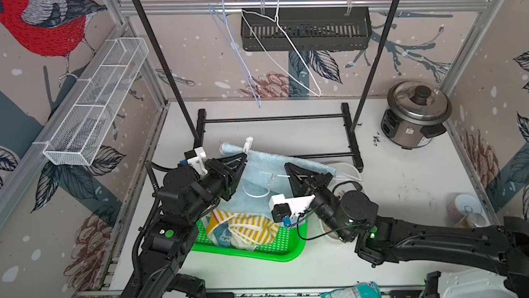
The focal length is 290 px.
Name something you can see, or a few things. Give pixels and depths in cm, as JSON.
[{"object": "yellow striped towel", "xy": [253, 230], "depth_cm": 82.1}, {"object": "silver rice cooker", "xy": [418, 111], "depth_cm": 94.8}, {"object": "white wire mesh shelf", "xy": [76, 138], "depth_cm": 71.7}]
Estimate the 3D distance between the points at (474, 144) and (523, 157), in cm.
24.2
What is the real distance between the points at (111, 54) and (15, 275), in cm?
59.0
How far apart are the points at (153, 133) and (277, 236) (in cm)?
67.3
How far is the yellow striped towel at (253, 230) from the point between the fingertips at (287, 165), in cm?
26.0
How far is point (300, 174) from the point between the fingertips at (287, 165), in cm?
3.8
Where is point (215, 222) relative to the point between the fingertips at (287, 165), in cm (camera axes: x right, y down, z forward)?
-19.9, 17.7, 12.7
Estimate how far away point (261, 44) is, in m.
0.85
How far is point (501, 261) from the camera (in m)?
0.44
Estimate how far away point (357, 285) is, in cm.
77.3
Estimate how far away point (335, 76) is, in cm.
121.6
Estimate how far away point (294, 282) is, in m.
0.78
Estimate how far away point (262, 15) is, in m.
0.78
